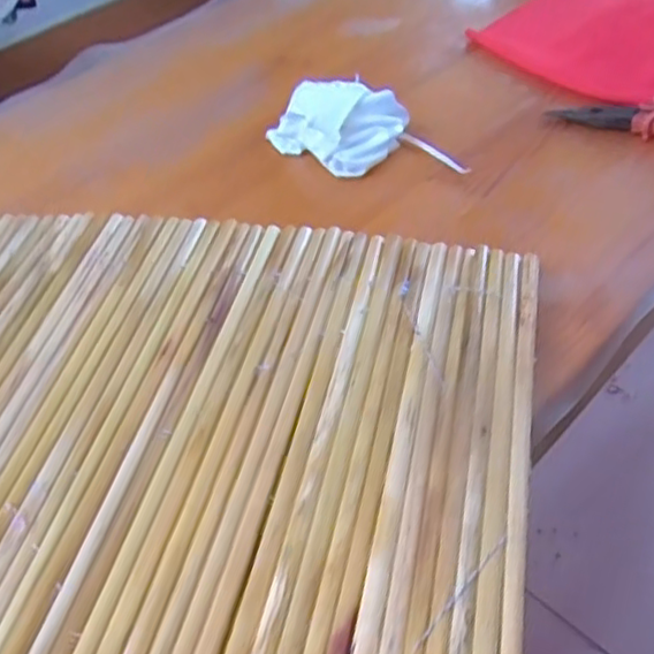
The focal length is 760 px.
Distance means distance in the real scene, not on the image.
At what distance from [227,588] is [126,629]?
0.046 meters

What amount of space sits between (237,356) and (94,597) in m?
0.149

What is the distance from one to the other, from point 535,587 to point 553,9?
1.831 feet

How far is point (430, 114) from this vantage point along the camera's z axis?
24.38 inches

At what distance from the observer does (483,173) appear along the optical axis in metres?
0.562

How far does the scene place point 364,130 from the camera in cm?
57.5

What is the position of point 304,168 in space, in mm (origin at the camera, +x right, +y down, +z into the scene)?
(-17, -125, 604)

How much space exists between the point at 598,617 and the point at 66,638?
59.2 cm

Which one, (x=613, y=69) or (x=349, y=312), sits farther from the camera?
(x=613, y=69)

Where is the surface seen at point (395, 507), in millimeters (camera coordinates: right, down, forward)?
(33, 85, 355)

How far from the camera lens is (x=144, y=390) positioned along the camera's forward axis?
1.395ft

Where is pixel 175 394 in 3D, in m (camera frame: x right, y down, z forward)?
(-0.083, 0.037, 0.421)

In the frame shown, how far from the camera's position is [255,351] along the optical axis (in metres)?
0.434

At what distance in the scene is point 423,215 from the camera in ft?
1.782

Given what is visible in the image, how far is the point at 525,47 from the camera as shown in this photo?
2.165 feet

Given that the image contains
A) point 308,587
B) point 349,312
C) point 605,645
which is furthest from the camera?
point 605,645

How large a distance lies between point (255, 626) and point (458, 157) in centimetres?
38.9

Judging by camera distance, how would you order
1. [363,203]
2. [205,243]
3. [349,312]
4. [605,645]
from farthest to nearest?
[605,645]
[363,203]
[205,243]
[349,312]

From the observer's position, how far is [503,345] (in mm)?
416

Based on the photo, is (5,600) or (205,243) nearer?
(5,600)

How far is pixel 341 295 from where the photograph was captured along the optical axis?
459mm

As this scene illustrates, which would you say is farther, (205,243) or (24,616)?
(205,243)

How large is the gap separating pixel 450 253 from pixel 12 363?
273mm
